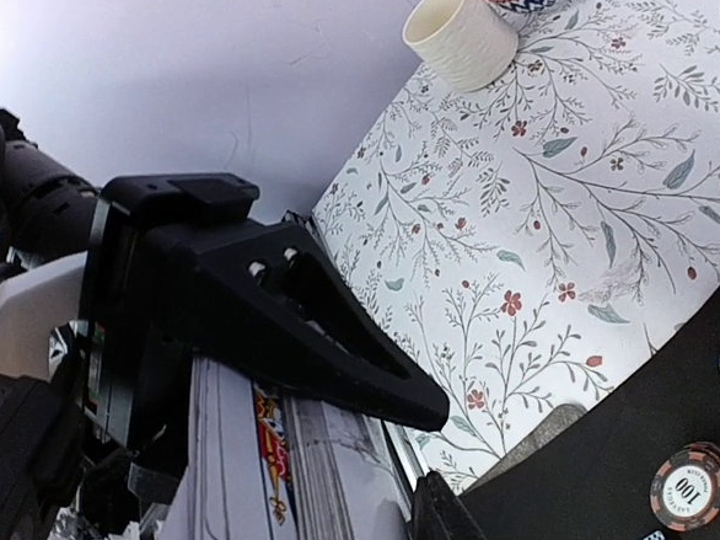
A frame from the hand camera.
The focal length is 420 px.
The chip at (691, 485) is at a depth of 5.5 in.
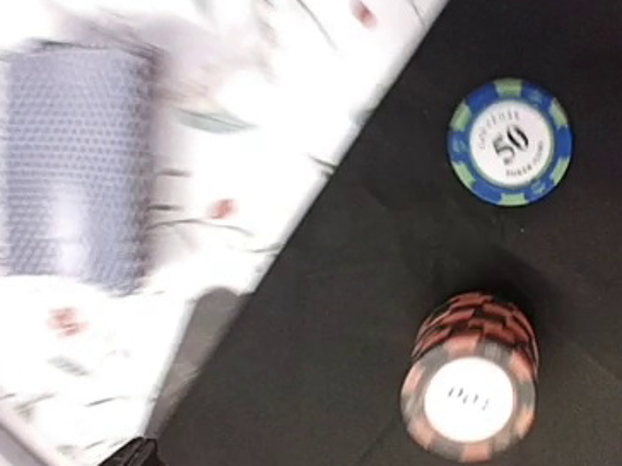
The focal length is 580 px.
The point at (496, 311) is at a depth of 6.8 in.
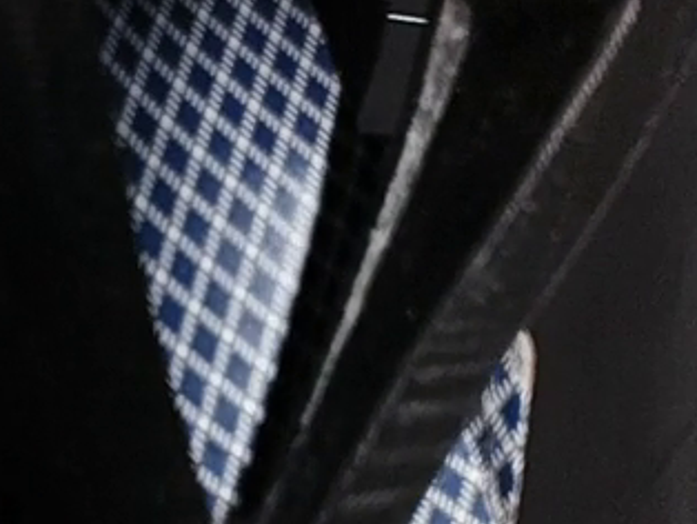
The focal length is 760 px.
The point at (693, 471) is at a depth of 9.4 in.
